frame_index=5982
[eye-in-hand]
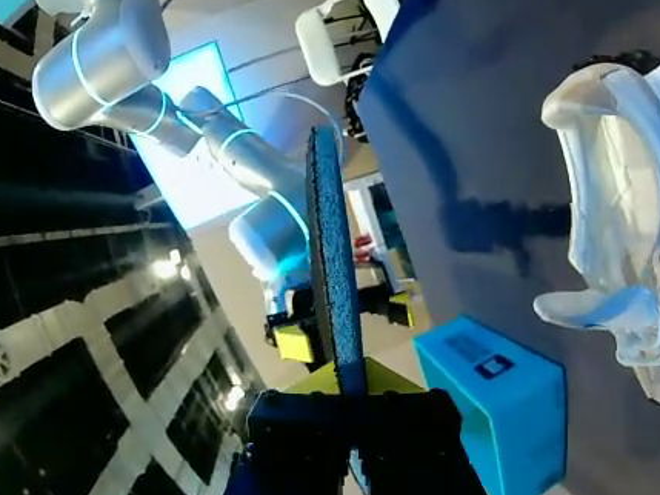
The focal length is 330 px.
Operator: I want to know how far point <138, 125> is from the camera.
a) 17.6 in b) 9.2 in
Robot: a) 17.6 in
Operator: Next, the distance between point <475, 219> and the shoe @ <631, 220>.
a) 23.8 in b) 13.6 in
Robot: b) 13.6 in
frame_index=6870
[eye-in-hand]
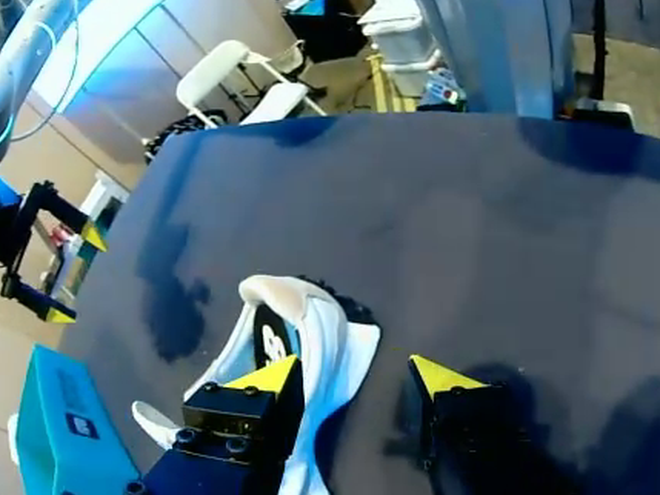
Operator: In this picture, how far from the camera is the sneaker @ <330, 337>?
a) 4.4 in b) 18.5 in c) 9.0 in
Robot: c) 9.0 in
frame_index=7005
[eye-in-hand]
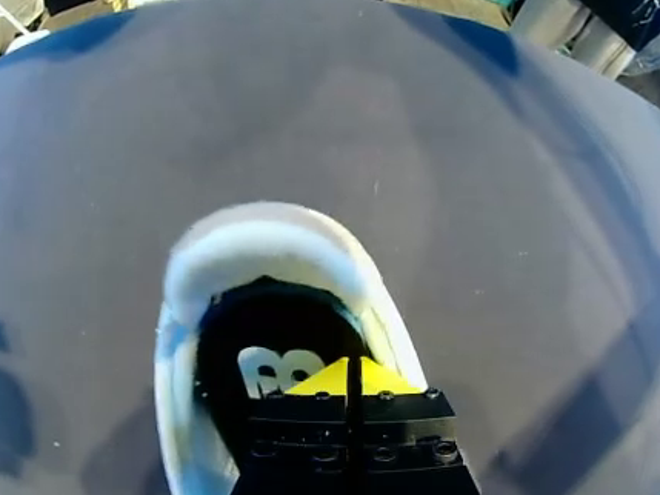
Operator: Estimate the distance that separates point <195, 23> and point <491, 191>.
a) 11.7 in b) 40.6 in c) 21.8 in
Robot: a) 11.7 in
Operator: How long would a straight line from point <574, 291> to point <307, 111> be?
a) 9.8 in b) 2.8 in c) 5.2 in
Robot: a) 9.8 in
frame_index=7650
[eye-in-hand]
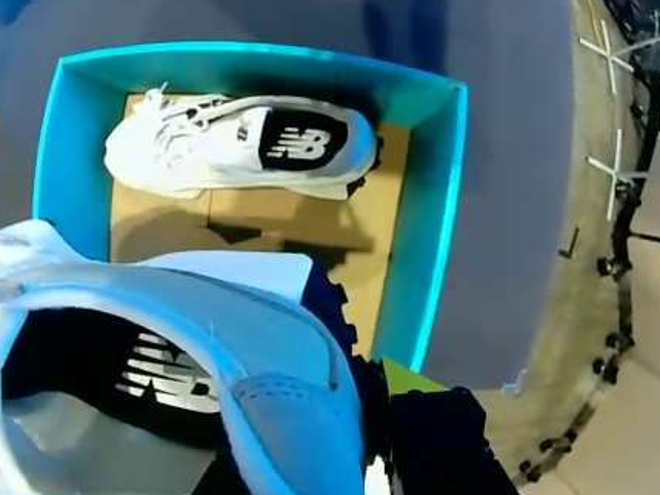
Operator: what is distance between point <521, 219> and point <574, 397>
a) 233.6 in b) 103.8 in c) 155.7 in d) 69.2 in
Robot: d) 69.2 in
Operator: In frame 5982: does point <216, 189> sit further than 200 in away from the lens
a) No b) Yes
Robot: a) No
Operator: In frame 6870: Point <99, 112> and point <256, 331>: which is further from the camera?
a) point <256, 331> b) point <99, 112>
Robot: b) point <99, 112>
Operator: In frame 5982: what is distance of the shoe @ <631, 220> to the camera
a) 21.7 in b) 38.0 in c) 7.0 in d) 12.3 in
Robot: c) 7.0 in
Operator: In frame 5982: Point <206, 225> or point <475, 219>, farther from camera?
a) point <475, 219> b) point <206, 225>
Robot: b) point <206, 225>
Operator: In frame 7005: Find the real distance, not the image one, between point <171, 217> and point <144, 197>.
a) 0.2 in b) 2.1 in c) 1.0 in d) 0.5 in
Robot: c) 1.0 in
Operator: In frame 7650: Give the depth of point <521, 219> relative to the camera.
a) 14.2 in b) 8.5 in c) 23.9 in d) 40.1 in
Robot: a) 14.2 in
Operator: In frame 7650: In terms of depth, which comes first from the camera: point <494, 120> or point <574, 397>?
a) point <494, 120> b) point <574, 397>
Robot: a) point <494, 120>
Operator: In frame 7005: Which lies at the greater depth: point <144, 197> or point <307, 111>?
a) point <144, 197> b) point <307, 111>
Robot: b) point <307, 111>
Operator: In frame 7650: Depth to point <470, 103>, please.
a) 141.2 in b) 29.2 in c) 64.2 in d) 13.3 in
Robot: d) 13.3 in
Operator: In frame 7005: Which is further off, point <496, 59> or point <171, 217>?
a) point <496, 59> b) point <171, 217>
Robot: a) point <496, 59>
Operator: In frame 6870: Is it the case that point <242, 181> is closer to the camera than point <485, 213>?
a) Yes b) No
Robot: b) No
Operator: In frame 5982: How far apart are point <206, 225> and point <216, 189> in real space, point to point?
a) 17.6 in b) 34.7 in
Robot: a) 17.6 in
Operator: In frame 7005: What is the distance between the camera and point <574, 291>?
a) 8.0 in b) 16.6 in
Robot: a) 8.0 in
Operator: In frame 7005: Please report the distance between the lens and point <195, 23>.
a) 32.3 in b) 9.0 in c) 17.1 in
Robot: b) 9.0 in
